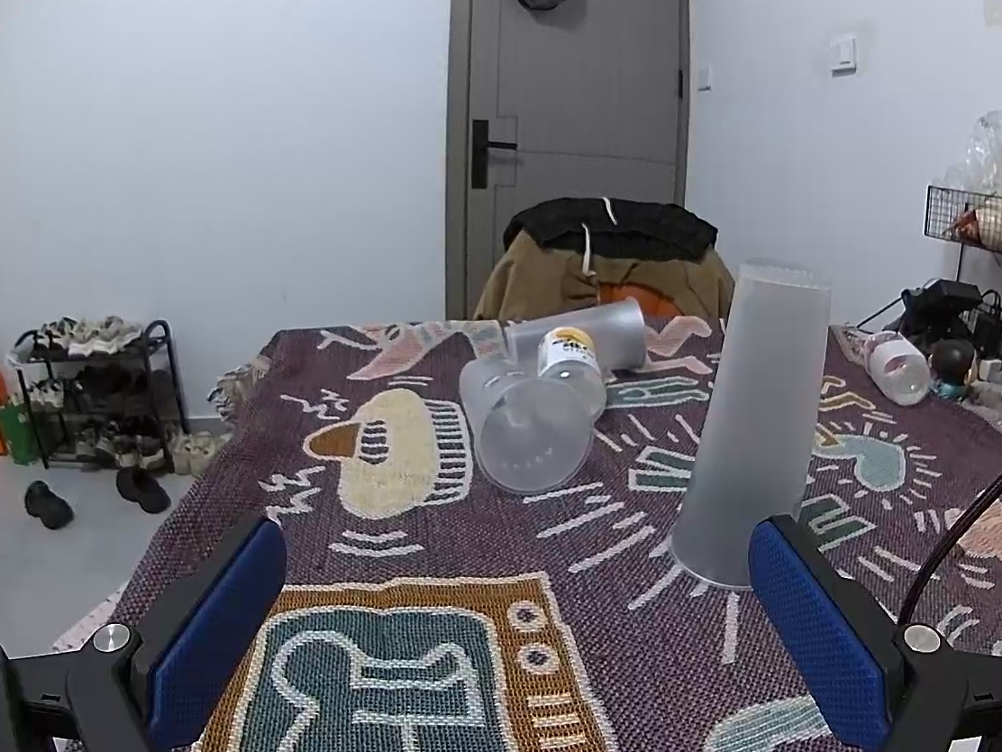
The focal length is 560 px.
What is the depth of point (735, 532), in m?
0.292
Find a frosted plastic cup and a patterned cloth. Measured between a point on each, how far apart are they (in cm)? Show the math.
Frosted plastic cup: at (532, 427), depth ≈ 38.7 cm
Patterned cloth: at (487, 692), depth ≈ 22.8 cm
Gap in the image plane ≈ 11.1 cm
Depth gap = 38.7 - 22.8 = 15.9 cm
Distance = √(gap in the image plane² + depth gap²) = √(11.1² + 15.9²) = 19.4 cm
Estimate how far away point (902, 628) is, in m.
0.064
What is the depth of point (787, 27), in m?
1.256
